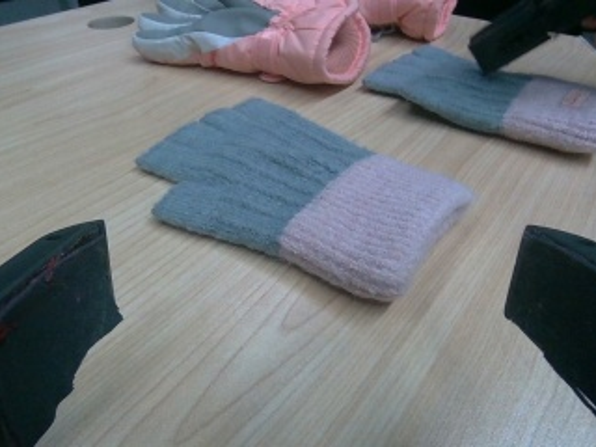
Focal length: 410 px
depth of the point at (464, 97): 27 cm.
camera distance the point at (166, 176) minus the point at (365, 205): 4 cm.
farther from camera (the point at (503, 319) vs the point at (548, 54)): The point at (548, 54).
